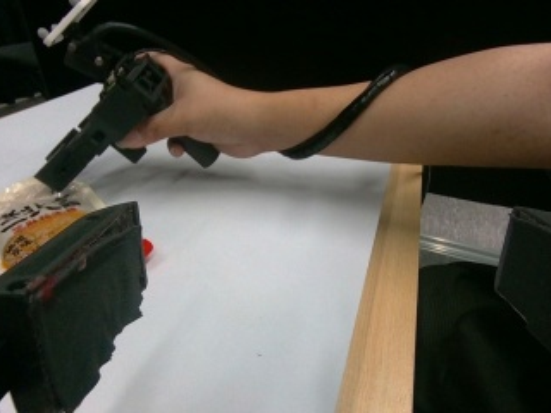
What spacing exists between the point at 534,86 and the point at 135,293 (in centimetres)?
28.5

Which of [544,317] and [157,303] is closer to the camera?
[544,317]

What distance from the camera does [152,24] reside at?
1.260 meters

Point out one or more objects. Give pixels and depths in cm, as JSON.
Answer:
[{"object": "pouch", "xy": [28, 229], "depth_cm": 28.1}]

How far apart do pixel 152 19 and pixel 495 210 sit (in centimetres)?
146.5

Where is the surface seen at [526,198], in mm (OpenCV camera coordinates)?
(846, -26, 1231)

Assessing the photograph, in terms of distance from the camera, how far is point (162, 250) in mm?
293

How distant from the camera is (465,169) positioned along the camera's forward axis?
49.18 inches

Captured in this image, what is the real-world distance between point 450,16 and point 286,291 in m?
0.938

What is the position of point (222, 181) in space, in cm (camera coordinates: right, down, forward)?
(-5.3, -2.5, 38.4)

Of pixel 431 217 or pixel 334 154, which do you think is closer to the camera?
pixel 334 154

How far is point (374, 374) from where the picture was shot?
231 mm

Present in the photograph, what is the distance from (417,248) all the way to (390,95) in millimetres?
143

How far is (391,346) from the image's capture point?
249 mm

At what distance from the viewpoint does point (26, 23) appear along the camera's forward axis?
4.166 feet

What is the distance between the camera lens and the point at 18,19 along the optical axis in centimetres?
216.2

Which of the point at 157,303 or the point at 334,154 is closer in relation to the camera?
the point at 157,303

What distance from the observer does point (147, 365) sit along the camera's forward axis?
21.0 cm
